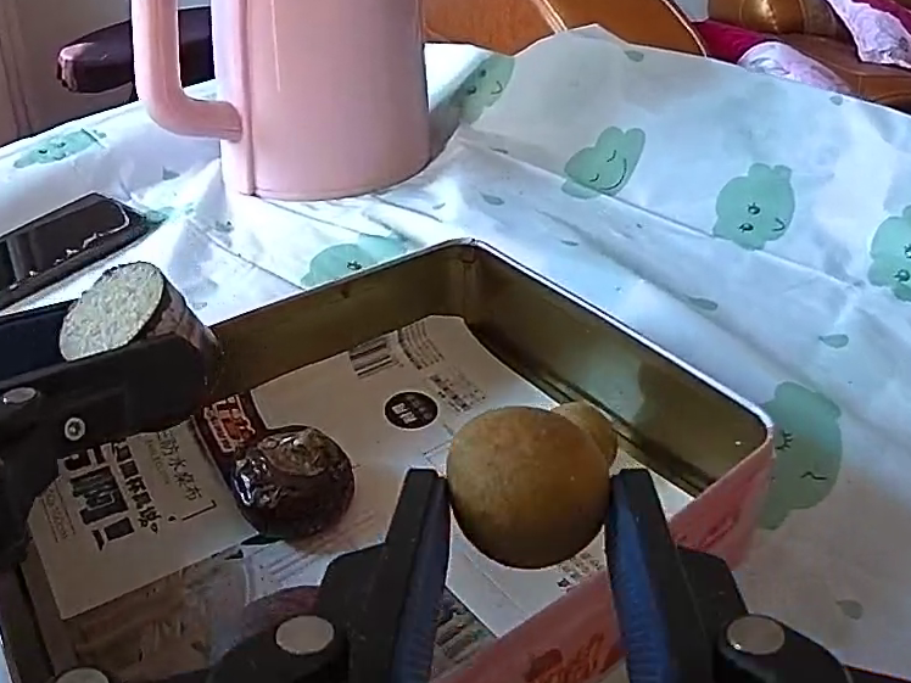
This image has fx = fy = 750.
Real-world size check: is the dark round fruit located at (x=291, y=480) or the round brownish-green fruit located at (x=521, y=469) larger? The dark round fruit
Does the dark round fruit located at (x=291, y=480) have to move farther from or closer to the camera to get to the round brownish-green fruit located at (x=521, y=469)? Closer
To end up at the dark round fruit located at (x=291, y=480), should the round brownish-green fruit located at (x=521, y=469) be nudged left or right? Left
